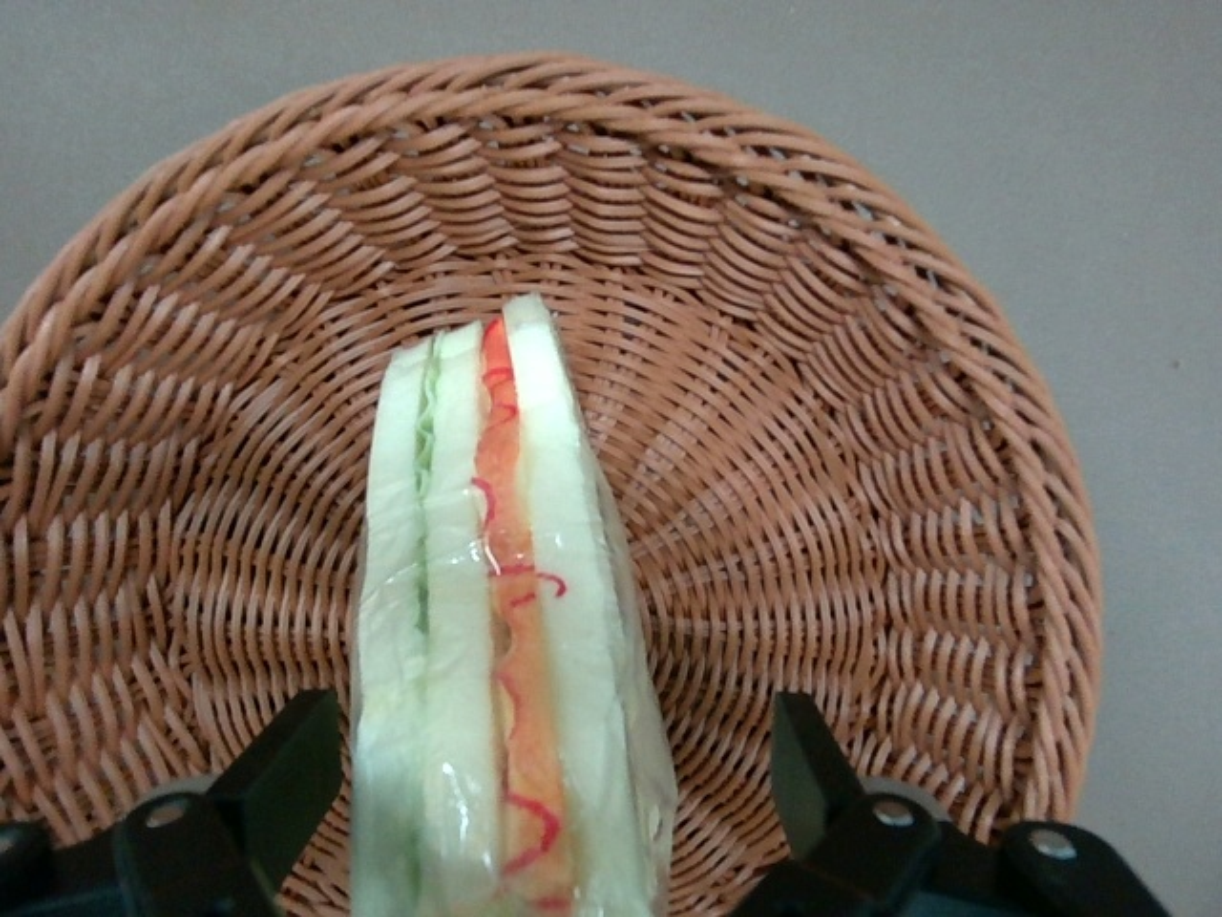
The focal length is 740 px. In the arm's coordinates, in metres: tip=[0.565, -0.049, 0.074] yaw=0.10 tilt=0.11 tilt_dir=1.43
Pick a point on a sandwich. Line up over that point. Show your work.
Sandwich: at (501, 631)
Spot straight below the gripper: (561, 705)
Offset right in the image ≈ -0.010 m
Offset up in the image ≈ 0.024 m
Image right, in the arm's axes = (cos(yaw), sin(yaw)) = (cos(0.10), sin(0.10)) = (0.995, 0.100)
Image up, in the arm's axes = (-sin(yaw), cos(yaw)) = (-0.100, 0.995)
Move = offset right × image right + offset up × image up = -0.010 × (0.995, 0.100) + 0.024 × (-0.100, 0.995) = (-0.012, 0.023) m
Goal = tip + move = (0.565, -0.049) + (-0.012, 0.023) = (0.553, -0.026) m
Distance to move = √((-0.012)² + 0.023²) = 0.026 m
Lined up before the move (within 0.02 m)? 0.026 ≥ 0.02, so no
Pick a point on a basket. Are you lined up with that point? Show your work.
Basket: at (839, 383)
Spot straight below the gripper: (561, 705)
Offset right in the image ≈ 0.079 m
Offset up in the image ≈ 0.073 m
Image right, in the arm's axes = (cos(yaw), sin(yaw)) = (cos(0.10), sin(0.10)) = (0.995, 0.100)
Image up, in the arm's axes = (-sin(yaw), cos(yaw)) = (-0.100, 0.995)
Move = offset right × image right + offset up × image up = 0.079 × (0.995, 0.100) + 0.073 × (-0.100, 0.995) = (0.071, 0.081) m
Goal = tip + move = (0.565, -0.049) + (0.071, 0.081) = (0.636, 0.032) m
Distance to move = √(0.071² + 0.081²) = 0.108 m
Lined up (within 0.02 m)? 0.108 ≥ 0.02, so no
